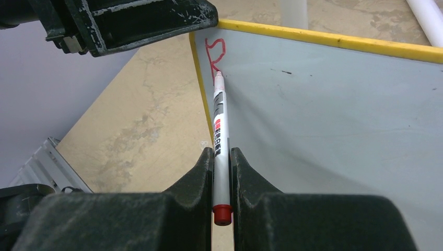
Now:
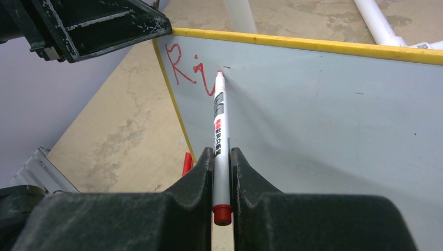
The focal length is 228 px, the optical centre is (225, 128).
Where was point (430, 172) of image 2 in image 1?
out of view
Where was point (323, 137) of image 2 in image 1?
[407, 166]
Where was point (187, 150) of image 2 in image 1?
hidden
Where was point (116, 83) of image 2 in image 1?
[131, 74]
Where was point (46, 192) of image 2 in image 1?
[56, 187]
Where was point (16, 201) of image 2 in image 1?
[25, 203]
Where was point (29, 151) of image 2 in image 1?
[38, 141]
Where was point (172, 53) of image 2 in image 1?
[212, 49]
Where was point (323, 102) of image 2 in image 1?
[421, 127]
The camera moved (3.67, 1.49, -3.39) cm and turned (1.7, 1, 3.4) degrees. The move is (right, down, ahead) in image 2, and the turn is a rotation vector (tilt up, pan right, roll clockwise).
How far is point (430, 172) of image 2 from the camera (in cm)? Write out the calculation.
Match in image 1: out of view, so can't triangulate
Depth by eye: about 14.4 cm
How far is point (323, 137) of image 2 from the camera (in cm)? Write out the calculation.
Match in image 1: (407, 166)
Lens distortion: small
Without the rotation = (407, 166) rotated by (-1.7, -1, -3.4) degrees = (404, 162)
Disparity in x = 404 - 323 = 81 px
Pixels from centre = 404 - 225 = 179 px
Depth = (focal length * move right - pixels from centre * move ahead) / disparity = (228 * 3.67 - 179 * (-3.39)) / 81 = (836.76 - (-606.81)) / 81 = 1443.57 / 81 = 17.8 cm
